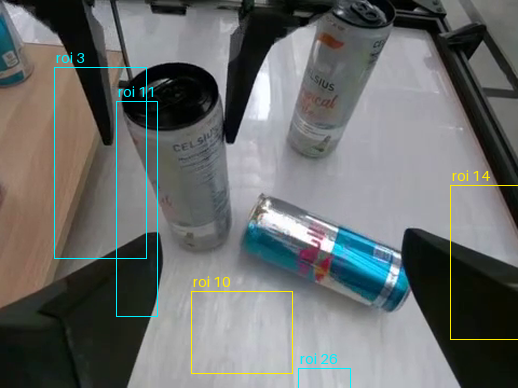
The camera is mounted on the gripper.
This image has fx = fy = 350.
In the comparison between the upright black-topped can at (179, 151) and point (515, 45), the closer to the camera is the upright black-topped can at (179, 151).
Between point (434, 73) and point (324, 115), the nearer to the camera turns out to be point (324, 115).
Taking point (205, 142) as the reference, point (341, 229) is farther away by 3.8 inches.
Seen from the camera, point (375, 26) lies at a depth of 10.3 inches.
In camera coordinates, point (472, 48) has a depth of 21.3 inches.
